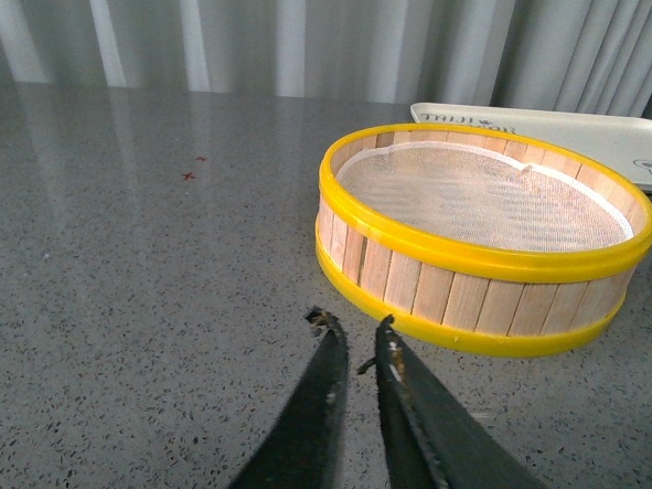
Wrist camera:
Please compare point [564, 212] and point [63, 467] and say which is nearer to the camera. point [63, 467]
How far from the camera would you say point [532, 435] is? about 20.9 cm
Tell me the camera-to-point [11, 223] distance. about 34.4 cm
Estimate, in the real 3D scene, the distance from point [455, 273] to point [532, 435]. about 8.5 cm
